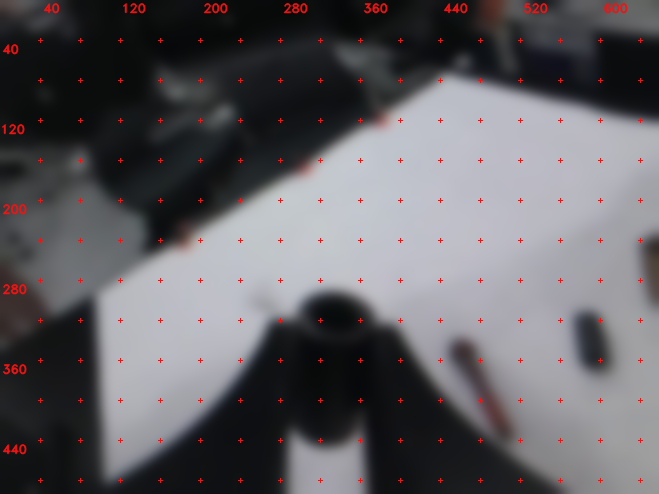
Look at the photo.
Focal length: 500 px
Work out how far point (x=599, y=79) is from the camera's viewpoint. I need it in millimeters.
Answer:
It's roughly 619 millimetres from the lens.
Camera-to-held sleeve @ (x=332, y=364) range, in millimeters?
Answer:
The depth is 104 millimetres.
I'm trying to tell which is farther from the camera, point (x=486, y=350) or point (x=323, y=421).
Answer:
Point (x=486, y=350), by depth.
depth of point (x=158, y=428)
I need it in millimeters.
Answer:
About 459 millimetres.
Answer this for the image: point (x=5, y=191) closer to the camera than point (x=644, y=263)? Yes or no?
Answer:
no
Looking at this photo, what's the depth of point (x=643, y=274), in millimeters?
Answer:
Close to 369 millimetres.
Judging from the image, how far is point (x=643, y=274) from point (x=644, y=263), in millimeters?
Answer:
25 millimetres or so.
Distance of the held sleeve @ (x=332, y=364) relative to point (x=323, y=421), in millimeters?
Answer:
18 millimetres
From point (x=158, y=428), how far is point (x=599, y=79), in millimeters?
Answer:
The distance is about 623 millimetres.
